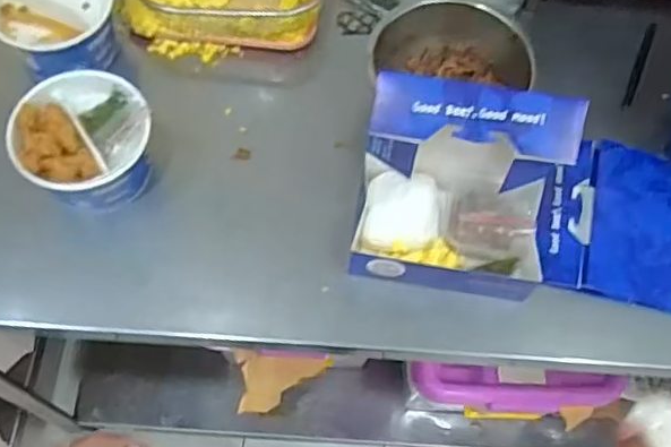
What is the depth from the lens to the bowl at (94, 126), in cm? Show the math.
Edges: (5, 137), (150, 137)
Physical size across the line of sight: about 14.2 cm
Size in pixels = 150 - 5 = 145 px
Focal length: about 660 px
Depth = focal length * physical size / size in pixels = 660 * 14.2 / 145 = 64.6 cm
